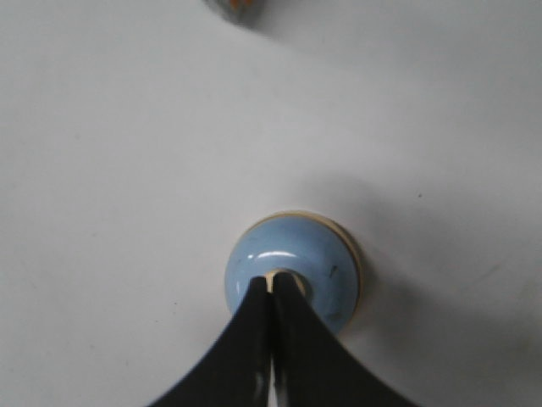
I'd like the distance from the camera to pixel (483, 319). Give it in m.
0.186m.
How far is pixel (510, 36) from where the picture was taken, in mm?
185mm.
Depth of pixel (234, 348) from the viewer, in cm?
7.8cm.
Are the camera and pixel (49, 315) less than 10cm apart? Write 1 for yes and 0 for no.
0
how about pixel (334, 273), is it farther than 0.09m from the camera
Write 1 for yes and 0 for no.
1
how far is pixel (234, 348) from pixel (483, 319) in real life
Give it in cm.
15.1cm.
